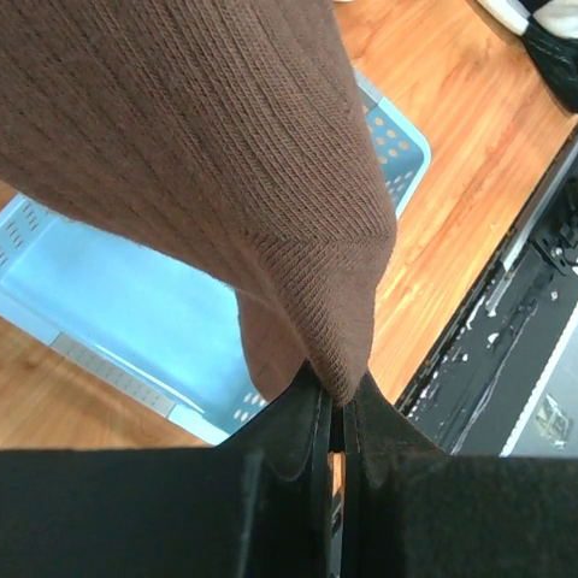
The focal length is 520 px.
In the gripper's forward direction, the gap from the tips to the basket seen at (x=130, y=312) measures 157 millimetres.
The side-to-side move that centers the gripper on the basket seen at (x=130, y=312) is 158 millimetres to the left.
